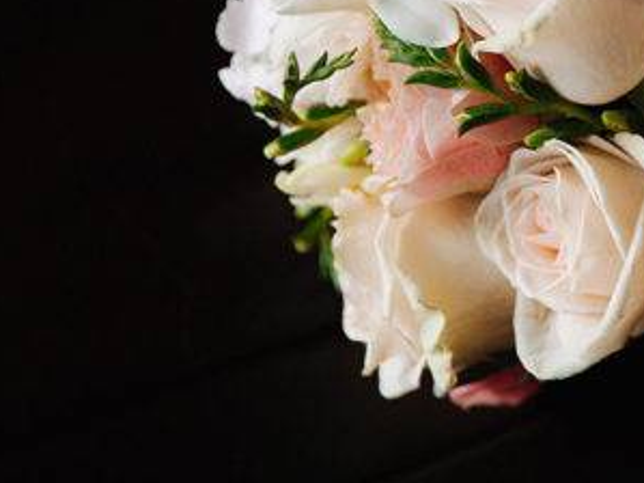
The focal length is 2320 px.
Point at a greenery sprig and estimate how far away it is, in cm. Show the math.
Location: (502, 93)
Edge pixels: (375, 35), (634, 130)
Size in pixels = sqrt((634 - 375)**2 + (130 - 35)**2) = 276 px
Real size ~ 7.0 cm
Distance from the camera = focal length * real size / size in pixels = 2320 * 7.0 / 276 = 58.8 cm
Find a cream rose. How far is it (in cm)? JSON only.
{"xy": [602, 246], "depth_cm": 58.6}
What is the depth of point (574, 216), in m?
0.59
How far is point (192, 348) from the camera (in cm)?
75.1
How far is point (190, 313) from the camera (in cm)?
76.0
